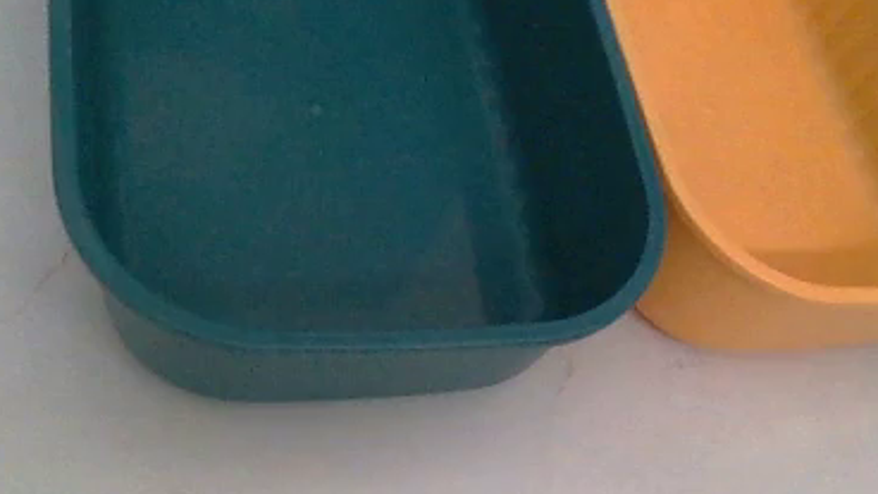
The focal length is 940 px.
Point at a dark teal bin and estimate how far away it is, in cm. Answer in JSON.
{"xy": [354, 170], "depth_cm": 32.0}
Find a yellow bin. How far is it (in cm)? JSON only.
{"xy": [857, 192], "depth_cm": 39.3}
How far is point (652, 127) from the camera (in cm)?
28.5
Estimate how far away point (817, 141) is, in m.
0.400
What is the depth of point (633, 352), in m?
0.327
